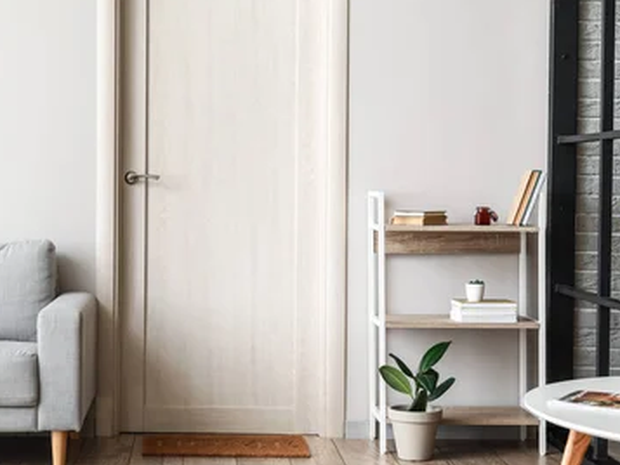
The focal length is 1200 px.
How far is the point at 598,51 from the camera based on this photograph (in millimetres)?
4625

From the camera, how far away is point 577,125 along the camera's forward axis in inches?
182

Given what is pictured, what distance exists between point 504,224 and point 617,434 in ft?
7.17

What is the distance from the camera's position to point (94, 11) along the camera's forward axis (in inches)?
180

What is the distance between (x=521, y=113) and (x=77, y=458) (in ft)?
6.95

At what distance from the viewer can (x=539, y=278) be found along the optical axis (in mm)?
4556

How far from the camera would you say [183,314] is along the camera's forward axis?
4.70m

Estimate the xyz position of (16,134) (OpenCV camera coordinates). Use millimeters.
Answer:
(-1131, -378, 4587)

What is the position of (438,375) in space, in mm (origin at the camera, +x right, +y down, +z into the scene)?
(474, 529, 4449)

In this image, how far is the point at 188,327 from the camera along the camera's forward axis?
15.4 ft

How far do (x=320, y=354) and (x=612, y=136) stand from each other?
1.47 m

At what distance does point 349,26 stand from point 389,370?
1322 millimetres

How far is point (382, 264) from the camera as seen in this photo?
4.42 m

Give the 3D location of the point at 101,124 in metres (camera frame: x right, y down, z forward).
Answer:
(-0.80, -0.42, 4.58)

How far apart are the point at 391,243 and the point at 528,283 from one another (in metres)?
0.59

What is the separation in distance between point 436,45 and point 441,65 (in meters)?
0.08

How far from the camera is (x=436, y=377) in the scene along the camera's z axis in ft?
14.1

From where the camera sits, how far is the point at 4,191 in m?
4.59
